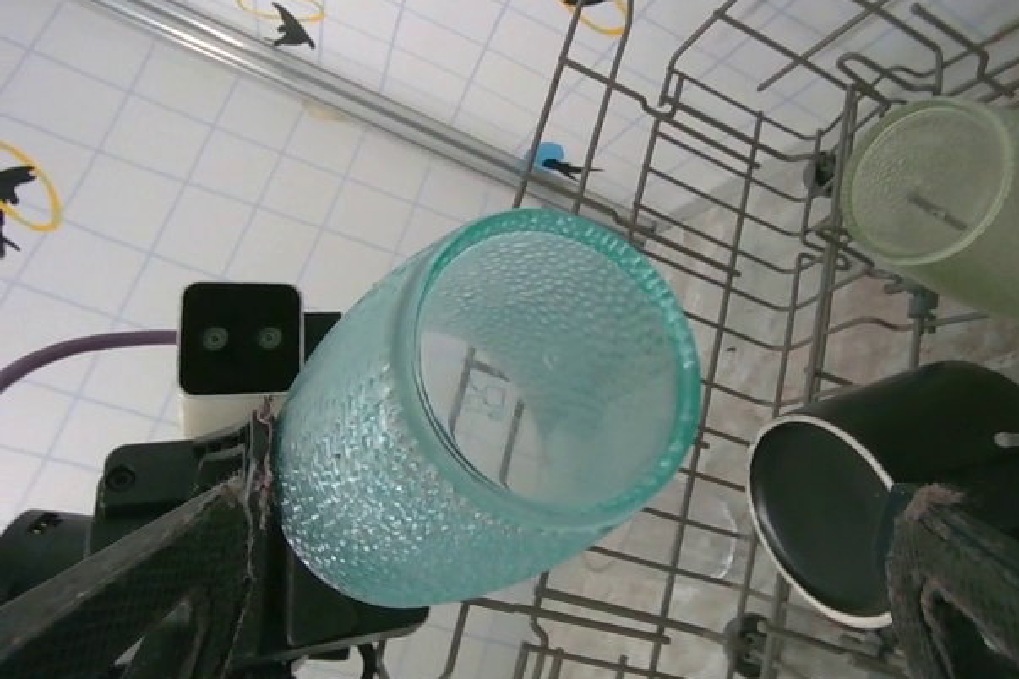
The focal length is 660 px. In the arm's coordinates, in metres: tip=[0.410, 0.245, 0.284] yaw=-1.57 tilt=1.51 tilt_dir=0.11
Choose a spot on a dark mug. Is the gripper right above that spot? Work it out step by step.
Dark mug: pixel (828, 461)
Where the gripper would land: right of the image
Gap right in the image ≈ -0.052 m
Gap up in the image ≈ 0.109 m
Image right, in the arm's axes = (cos(yaw), sin(yaw)) = (cos(-1.57), sin(-1.57)) = (0.001, -1.000)
Image up, in the arm's axes = (-sin(yaw), cos(yaw)) = (1.000, 0.001)
Move = gap right × image right + gap up × image up = -0.052 × (0.001, -1.000) + 0.109 × (1.000, 0.001) = (0.109, 0.052) m
New position = tip + move = (0.410, 0.245) + (0.109, 0.052) = (0.519, 0.297) m
Length of the move = √(0.109² + 0.052²) = 0.121 m
Lined up (within 0.02 m)? 0.121 ≥ 0.02, so no
